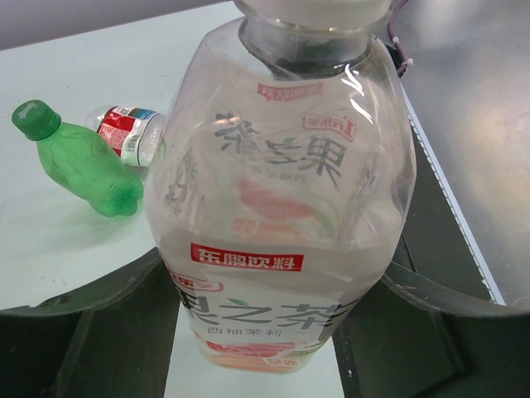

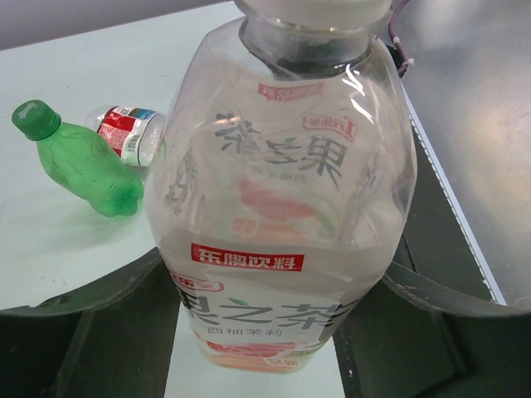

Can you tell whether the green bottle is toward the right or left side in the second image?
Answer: left
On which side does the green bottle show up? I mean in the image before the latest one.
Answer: left
